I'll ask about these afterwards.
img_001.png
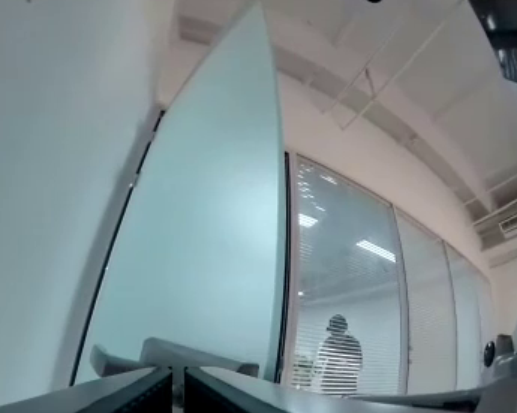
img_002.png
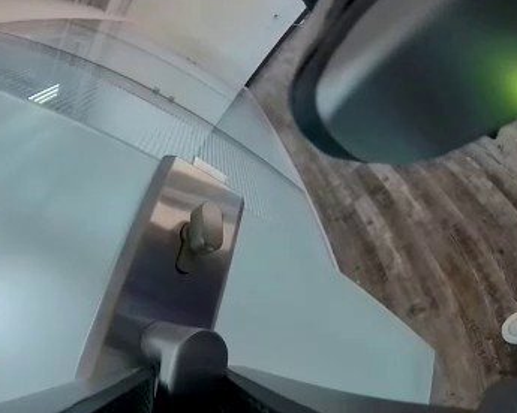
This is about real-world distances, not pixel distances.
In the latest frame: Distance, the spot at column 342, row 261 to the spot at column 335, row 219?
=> 28 centimeters
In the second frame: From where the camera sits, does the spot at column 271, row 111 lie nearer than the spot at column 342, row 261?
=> no
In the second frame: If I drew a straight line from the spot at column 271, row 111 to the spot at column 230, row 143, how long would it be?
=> 179 centimeters
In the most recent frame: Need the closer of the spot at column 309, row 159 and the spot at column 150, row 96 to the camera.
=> the spot at column 150, row 96
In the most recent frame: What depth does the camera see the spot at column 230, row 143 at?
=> 130 centimeters
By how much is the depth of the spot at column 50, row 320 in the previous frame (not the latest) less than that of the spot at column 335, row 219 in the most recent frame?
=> 96 centimeters
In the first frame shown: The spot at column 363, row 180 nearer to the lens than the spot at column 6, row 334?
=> no
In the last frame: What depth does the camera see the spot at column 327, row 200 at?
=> 151 centimeters
